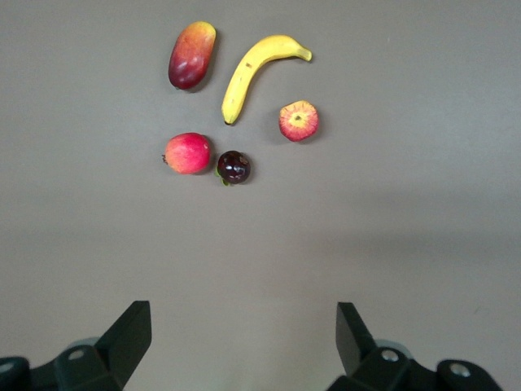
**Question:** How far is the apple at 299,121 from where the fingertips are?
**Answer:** 15.9 in

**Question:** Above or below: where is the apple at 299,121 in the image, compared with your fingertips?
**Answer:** above

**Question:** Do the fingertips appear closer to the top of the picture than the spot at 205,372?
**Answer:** yes

